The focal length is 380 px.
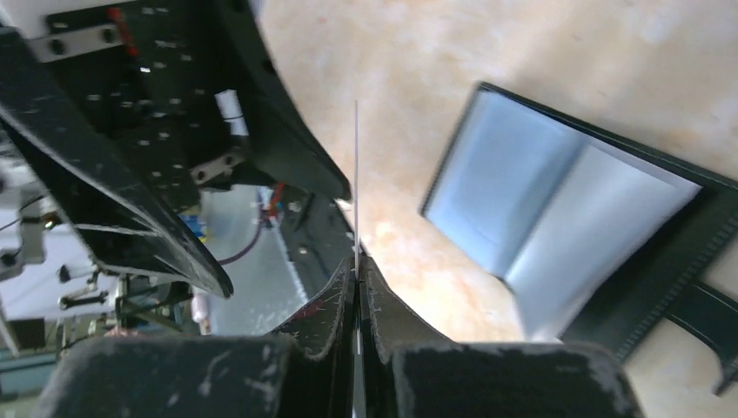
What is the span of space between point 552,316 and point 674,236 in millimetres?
63

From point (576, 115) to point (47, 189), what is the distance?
25.1 cm

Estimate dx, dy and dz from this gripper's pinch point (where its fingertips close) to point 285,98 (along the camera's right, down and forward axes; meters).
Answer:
(-0.040, -0.079, 0.045)

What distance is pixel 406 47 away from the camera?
0.312 m

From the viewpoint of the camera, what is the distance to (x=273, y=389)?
31mm

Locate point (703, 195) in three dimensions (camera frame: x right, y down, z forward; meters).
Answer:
(0.141, -0.007, 0.157)

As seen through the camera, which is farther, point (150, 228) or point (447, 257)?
point (447, 257)

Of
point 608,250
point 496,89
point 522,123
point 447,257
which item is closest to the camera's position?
point 608,250

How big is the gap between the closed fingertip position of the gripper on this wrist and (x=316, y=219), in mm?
285

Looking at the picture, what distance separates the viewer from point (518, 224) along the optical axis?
21.8 cm

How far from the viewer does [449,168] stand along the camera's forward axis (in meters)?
0.256

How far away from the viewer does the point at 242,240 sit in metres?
0.633

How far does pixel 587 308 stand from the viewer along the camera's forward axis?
191 mm

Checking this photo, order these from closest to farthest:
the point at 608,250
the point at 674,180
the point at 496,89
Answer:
the point at 674,180
the point at 608,250
the point at 496,89

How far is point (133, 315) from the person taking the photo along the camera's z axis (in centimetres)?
280.6

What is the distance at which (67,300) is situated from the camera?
2.530 m

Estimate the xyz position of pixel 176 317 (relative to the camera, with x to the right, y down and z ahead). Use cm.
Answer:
(-181.8, 99.5, 351.7)

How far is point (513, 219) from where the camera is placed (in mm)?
218

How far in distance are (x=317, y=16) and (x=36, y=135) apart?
372 mm

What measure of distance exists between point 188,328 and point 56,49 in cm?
387.3

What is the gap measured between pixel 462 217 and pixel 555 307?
89 mm

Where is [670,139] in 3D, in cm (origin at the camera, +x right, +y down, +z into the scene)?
(13.6, -3.2, 16.8)

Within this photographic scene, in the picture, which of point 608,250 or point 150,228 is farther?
point 608,250

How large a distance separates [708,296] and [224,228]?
696 mm

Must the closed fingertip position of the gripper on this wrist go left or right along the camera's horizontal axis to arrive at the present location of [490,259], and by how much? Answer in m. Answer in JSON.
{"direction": "right", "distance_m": 0.078}

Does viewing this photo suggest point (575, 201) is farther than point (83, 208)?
Yes

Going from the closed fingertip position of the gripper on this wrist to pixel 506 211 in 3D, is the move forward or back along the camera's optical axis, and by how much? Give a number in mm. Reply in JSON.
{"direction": "forward", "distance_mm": 72}
